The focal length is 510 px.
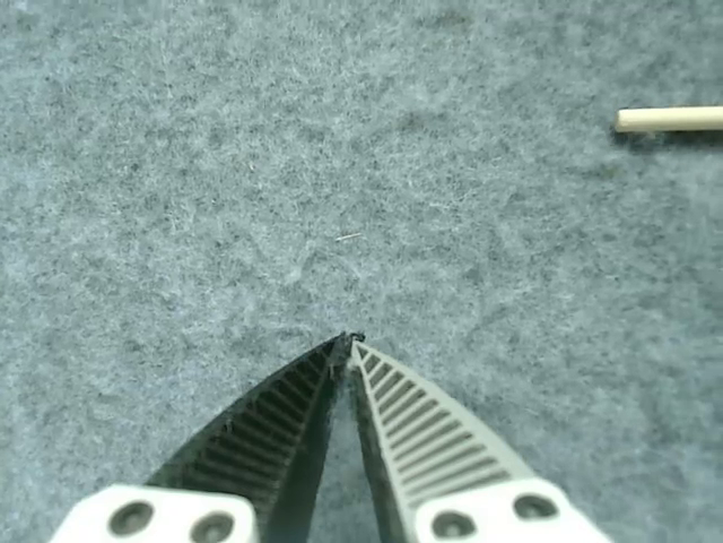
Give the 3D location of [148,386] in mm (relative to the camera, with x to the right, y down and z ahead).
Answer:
(-61, 33, 147)

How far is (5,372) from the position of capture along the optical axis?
0.507ft

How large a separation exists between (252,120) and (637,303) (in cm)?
11.6

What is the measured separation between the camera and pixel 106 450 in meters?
0.147

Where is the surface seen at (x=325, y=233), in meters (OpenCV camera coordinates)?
(-0.010, -0.011, 0.143)

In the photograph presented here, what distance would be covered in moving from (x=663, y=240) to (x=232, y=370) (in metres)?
0.119

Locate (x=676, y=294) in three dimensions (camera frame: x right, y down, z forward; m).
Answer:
(0.078, 0.006, 0.127)

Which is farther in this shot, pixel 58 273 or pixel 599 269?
pixel 58 273

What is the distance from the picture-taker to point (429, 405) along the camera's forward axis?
0.101m

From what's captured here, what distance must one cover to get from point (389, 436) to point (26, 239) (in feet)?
0.435

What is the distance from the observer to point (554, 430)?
0.418ft

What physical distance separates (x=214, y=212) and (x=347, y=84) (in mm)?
53

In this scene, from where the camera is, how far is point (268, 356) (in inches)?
5.58

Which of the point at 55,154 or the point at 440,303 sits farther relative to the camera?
the point at 55,154

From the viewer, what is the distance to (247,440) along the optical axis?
9.3 centimetres

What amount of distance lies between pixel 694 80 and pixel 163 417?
0.169m

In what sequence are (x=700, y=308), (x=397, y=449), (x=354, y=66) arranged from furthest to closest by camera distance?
(x=354, y=66) → (x=700, y=308) → (x=397, y=449)

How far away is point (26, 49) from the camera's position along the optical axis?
0.548 ft

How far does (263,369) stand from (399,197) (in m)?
0.061

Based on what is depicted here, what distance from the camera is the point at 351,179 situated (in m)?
0.143

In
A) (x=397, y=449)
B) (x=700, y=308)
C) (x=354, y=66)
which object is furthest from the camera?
(x=354, y=66)

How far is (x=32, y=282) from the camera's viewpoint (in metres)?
0.157
